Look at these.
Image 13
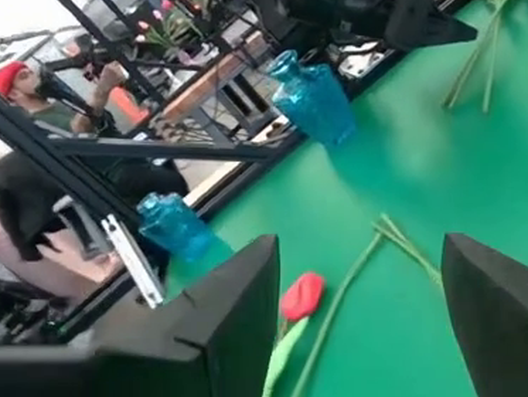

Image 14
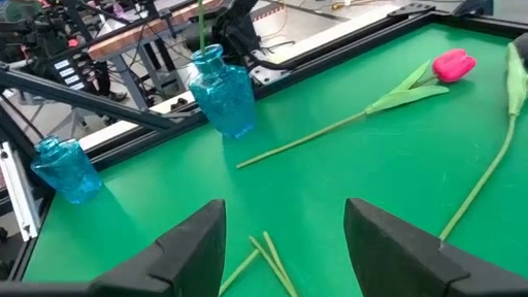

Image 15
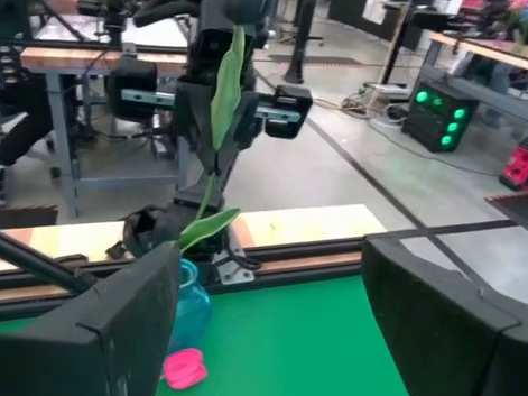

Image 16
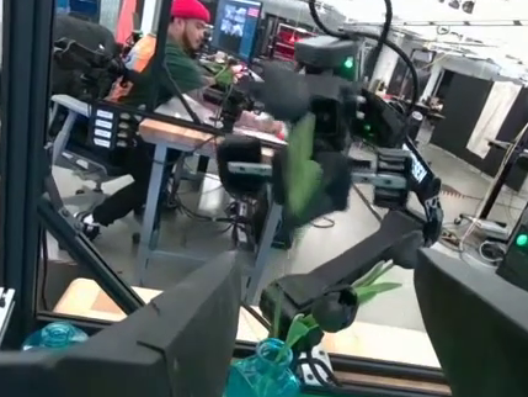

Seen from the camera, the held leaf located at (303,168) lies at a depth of 358 mm.
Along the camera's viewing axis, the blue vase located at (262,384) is 467 mm out.
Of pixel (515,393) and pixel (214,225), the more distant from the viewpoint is pixel (214,225).
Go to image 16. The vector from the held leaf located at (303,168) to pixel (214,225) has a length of 2092 mm.
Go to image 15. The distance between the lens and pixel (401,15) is 3598 mm.
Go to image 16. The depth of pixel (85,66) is 1675 mm.
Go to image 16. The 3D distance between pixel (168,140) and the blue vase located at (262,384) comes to 1449 mm.
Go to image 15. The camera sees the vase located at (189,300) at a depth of 423 mm.
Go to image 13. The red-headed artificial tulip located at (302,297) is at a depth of 387 mm.
